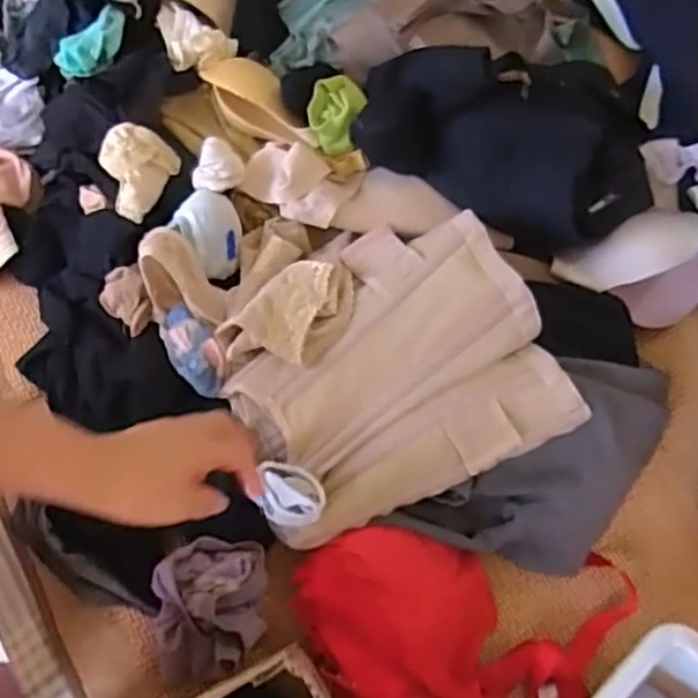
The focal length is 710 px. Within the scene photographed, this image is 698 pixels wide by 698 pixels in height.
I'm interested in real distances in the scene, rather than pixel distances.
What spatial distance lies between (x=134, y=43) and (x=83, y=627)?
0.588m

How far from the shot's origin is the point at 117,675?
0.641 meters

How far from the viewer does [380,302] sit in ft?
2.102

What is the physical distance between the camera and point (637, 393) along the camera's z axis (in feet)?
2.153

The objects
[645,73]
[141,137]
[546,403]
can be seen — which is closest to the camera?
[546,403]

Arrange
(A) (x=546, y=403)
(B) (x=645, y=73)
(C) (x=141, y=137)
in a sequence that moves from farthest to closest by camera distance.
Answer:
(B) (x=645, y=73), (C) (x=141, y=137), (A) (x=546, y=403)

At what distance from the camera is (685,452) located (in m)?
0.709

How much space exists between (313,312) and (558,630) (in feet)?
1.203

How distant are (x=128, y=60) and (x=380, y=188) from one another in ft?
0.994

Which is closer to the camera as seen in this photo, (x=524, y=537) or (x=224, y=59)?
(x=524, y=537)

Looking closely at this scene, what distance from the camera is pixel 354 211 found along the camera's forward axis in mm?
686

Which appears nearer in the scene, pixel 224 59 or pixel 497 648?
pixel 497 648

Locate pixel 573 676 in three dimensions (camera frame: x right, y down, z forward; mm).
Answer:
(193, 281, 618)

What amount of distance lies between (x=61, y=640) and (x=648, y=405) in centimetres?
57.5

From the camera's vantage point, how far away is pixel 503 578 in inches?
26.47

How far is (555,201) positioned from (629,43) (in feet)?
0.916

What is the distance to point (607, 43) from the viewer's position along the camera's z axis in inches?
32.72

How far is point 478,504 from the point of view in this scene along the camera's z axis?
2.171 feet

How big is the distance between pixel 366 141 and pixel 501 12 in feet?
0.740

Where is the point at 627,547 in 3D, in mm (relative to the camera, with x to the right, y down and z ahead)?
(263, 188, 679)

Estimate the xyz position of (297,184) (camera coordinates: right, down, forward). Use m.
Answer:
(-0.049, -0.156, 0.665)

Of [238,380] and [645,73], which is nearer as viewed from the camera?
[238,380]

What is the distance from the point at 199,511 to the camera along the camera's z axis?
49.5 cm
